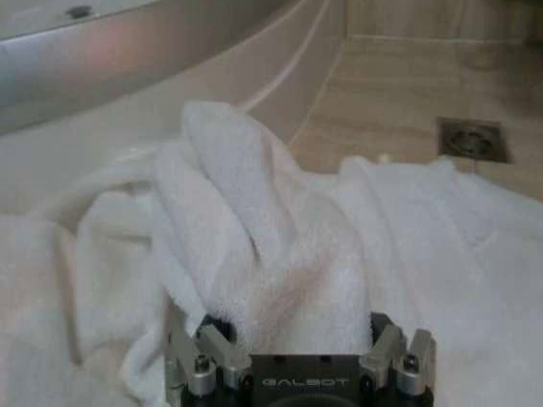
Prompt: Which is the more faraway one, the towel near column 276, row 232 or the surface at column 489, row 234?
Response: surface at column 489, row 234

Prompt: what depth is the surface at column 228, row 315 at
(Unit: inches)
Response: 6.2

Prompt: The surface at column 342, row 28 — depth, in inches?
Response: 28.3

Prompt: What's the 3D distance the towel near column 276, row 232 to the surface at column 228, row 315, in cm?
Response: 4.3

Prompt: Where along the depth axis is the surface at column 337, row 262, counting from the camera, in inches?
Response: 6.9

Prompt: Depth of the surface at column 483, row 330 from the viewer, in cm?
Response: 23.5

